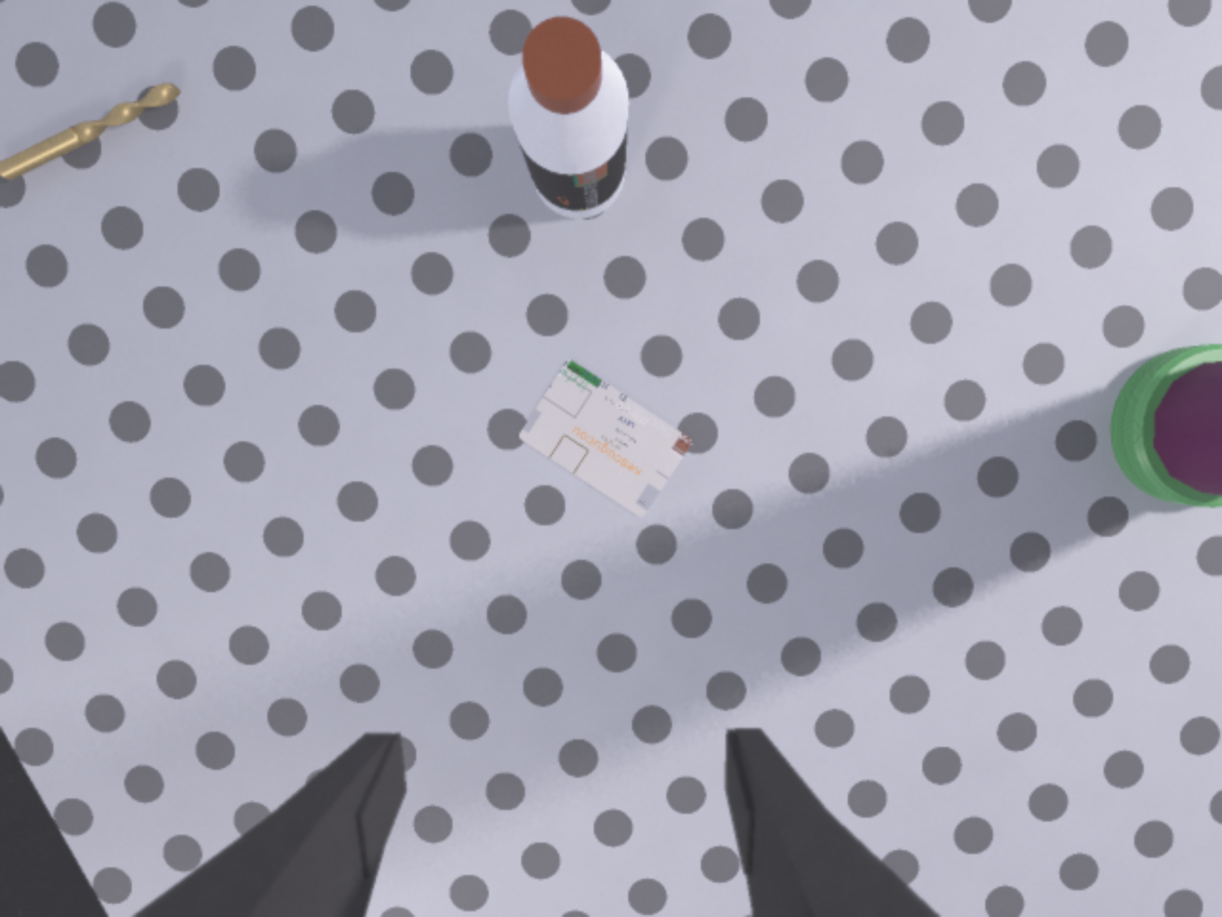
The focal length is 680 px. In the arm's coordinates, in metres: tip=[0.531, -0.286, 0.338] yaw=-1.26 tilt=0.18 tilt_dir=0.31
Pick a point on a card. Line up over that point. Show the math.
Card: at (606, 438)
Where the gripper would land: (597, 517)
Error right in the picture ≈ 0.005 m
Error up in the picture ≈ 0.046 m
Picture right, in the arm's axes = (cos(yaw), sin(yaw)) = (cos(-1.26), sin(-1.26)) = (0.306, -0.952)
Picture up, in the arm's axes = (-sin(yaw), cos(yaw)) = (0.952, 0.306)
Move = error right · picture right + error up · picture up = 0.005 · (0.306, -0.952) + 0.046 · (0.952, 0.306) = (0.045, 0.009) m
Goal = tip + move = (0.531, -0.286) + (0.045, 0.009) = (0.576, -0.277) m
Distance to move = √(0.045² + 0.009²) = 0.046 m
Lined up to begin with (within 0.02 m)? 0.046 ≥ 0.02, so no
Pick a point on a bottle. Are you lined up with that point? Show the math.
Bottle: at (569, 117)
Where the gripper would land: (597, 517)
Error right in the picture ≈ -0.006 m
Error up in the picture ≈ 0.181 m
Picture right, in the arm's axes = (cos(yaw), sin(yaw)) = (cos(-1.26), sin(-1.26)) = (0.306, -0.952)
Picture up, in the arm's axes = (-sin(yaw), cos(yaw)) = (0.952, 0.306)
Move = error right · picture right + error up · picture up = -0.006 · (0.306, -0.952) + 0.181 · (0.952, 0.306) = (0.170, 0.061) m
Goal = tip + move = (0.531, -0.286) + (0.170, 0.061) = (0.701, -0.225) m
Distance to move = √(0.170² + 0.061²) = 0.181 m
Lined up (within 0.02 m)? 0.181 ≥ 0.02, so no
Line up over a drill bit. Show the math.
Drill bit: at (84, 132)
Where the gripper would land: (597, 517)
Error right in the picture ≈ -0.277 m
Error up in the picture ≈ 0.216 m
Picture right, in the arm's axes = (cos(yaw), sin(yaw)) = (cos(-1.26), sin(-1.26)) = (0.306, -0.952)
Picture up, in the arm's axes = (-sin(yaw), cos(yaw)) = (0.952, 0.306)
Move = error right · picture right + error up · picture up = -0.277 · (0.306, -0.952) + 0.216 · (0.952, 0.306) = (0.121, 0.330) m
Goal = tip + move = (0.531, -0.286) + (0.121, 0.330) = (0.652, 0.044) m
Distance to move = √(0.121² + 0.330²) = 0.351 m
Lined up to begin with (within 0.02 m)? 0.351 ≥ 0.02, so no
